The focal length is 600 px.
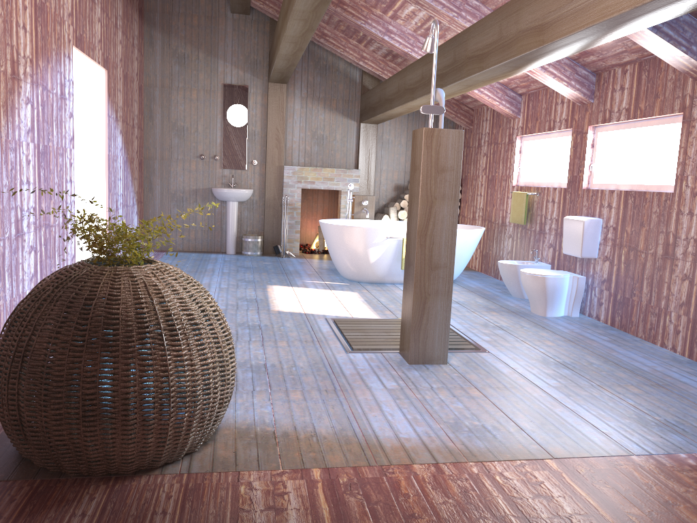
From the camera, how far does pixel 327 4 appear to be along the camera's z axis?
15.1 feet

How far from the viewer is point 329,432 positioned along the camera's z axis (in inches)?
108

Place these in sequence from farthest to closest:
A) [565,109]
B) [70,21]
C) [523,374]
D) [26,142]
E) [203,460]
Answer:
[565,109] > [70,21] > [26,142] > [523,374] > [203,460]

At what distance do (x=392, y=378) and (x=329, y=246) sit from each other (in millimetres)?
3455

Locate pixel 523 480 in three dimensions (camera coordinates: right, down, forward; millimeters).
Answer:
(692, 867, 2392)

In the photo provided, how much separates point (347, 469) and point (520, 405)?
3.99 feet

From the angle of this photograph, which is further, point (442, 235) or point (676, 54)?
point (676, 54)

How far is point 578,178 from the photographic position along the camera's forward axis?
19.0 feet

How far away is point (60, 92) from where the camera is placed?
4.72 metres

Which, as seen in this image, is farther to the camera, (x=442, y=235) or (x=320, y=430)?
(x=442, y=235)

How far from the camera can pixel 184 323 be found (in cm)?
234

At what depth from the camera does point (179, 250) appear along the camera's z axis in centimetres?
880

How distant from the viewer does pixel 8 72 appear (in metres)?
3.70

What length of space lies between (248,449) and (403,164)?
23.5ft

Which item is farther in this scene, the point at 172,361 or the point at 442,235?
the point at 442,235

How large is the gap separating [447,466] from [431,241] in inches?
62.6

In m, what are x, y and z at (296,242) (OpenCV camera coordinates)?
(-0.77, -0.28, 8.88)

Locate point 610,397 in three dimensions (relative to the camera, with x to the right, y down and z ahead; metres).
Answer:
(1.48, 0.77, 3.40)

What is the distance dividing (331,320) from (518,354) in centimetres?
152

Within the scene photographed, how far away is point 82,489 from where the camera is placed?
2.16 meters

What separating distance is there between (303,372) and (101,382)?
1.58 m

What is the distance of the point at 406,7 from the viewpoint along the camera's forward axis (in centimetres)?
616

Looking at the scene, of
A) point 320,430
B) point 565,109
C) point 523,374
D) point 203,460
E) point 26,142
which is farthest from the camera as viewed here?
point 565,109
